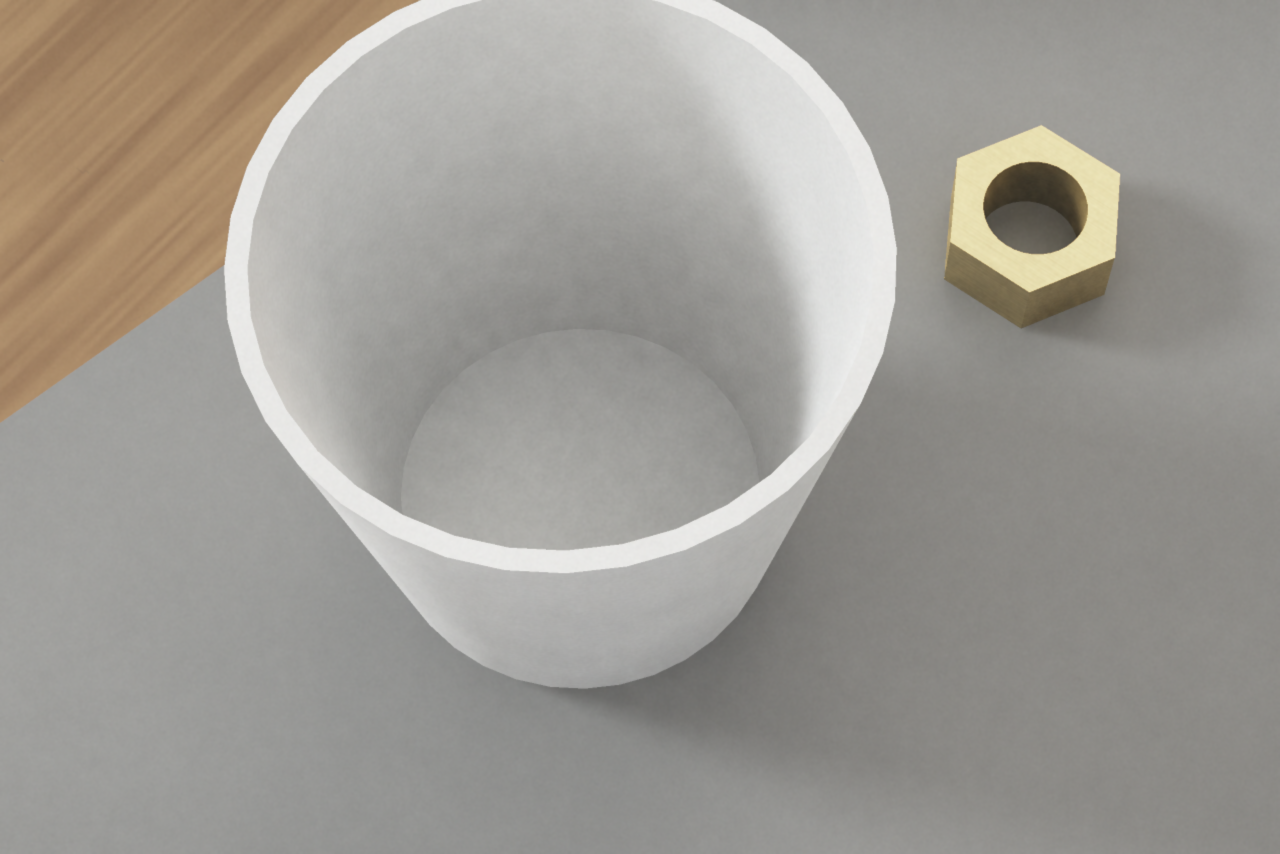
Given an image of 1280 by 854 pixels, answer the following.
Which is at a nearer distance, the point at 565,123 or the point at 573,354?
the point at 565,123

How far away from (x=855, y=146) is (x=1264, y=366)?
0.11 meters

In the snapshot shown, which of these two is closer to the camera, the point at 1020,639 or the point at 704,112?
the point at 704,112

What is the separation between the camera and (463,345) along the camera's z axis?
0.48 m

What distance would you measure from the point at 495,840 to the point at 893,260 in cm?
11.4

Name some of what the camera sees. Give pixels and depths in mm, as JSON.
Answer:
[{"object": "cup", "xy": [563, 314], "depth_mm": 483}]

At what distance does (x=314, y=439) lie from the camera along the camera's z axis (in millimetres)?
412

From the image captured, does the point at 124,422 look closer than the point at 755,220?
No

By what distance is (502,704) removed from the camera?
1.530 feet

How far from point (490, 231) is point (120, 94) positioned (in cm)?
8.5

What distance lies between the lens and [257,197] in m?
0.41

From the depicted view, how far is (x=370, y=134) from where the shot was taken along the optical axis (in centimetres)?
42.7

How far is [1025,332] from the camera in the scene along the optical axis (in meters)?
0.49

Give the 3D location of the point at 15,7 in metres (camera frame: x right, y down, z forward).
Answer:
(-0.105, -0.070, 0.517)

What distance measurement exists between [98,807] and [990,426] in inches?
5.88

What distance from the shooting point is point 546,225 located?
1.519 feet

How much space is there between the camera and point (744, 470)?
0.48m

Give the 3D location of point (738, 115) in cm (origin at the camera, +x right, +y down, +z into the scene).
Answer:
(1.4, -4.3, 42.8)
